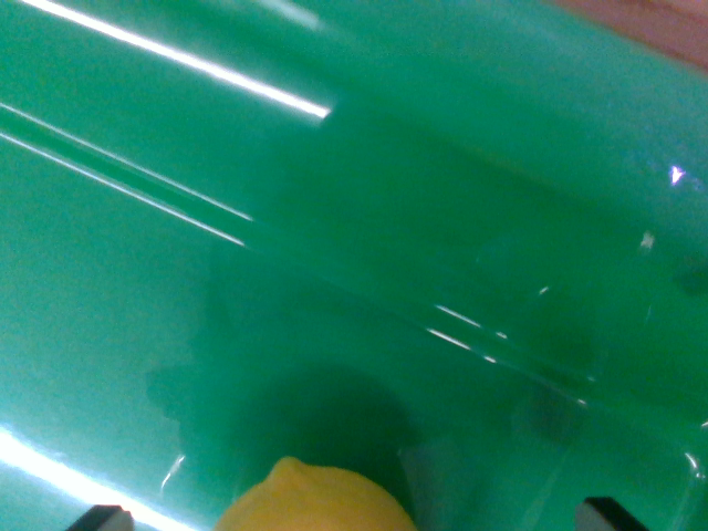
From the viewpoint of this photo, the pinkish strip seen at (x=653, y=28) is 18.0 centimeters away.
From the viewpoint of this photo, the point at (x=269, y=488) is 15.0 centimeters away.
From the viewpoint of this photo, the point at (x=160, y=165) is 17.4 centimeters away.
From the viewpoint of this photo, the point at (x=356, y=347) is 17.8 centimeters away.
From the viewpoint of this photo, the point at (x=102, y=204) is 17.3 centimeters away.
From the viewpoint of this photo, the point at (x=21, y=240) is 17.3 centimeters away.
